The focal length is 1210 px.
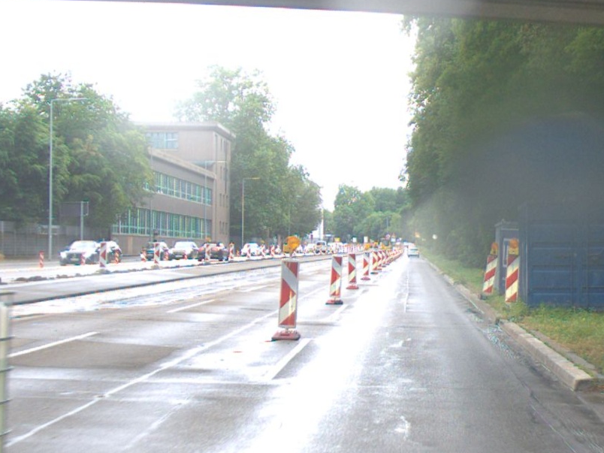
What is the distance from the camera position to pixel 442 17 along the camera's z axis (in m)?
17.8

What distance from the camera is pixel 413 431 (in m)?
10.3

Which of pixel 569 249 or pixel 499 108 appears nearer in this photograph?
pixel 569 249

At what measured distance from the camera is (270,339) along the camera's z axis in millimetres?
20331

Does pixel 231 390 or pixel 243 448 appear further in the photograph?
pixel 231 390

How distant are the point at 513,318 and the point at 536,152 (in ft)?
58.2

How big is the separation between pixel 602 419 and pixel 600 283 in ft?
51.4

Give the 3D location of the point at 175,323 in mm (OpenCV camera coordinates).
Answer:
(-2430, 1800, 23911)

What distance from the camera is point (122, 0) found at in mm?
17909

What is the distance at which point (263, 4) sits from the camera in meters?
17.7

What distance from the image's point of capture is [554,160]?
4151 centimetres

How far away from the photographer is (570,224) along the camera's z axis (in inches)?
1044

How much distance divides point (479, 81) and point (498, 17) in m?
30.4

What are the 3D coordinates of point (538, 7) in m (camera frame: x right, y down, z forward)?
(3.22, -2.85, 16.38)

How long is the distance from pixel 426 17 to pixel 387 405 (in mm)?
7462

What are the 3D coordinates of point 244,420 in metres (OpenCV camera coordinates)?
(-0.51, 1.64, 10.89)

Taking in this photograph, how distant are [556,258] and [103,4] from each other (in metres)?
12.5

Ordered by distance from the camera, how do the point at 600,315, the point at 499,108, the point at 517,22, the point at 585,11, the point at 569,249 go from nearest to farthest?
the point at 585,11 < the point at 517,22 < the point at 600,315 < the point at 569,249 < the point at 499,108

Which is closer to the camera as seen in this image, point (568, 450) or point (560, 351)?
point (568, 450)

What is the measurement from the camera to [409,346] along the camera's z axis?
19.1 m

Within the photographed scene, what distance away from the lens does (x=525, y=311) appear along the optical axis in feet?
85.7

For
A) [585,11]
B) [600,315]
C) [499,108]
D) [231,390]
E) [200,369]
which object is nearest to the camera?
[231,390]

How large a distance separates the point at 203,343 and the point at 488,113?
2865 cm
